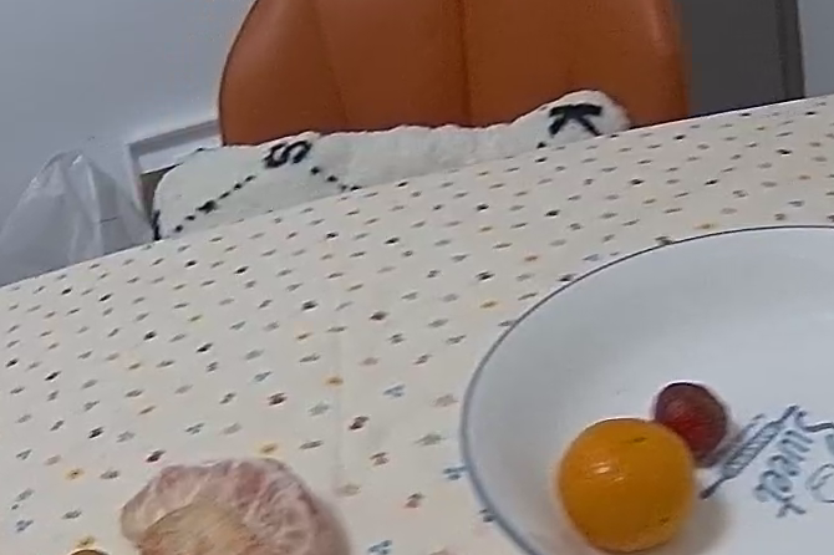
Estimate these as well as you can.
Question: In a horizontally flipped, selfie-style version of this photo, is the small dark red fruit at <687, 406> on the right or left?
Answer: left

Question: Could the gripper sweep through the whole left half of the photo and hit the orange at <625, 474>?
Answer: no

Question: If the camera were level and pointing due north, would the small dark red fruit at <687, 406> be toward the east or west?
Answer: east

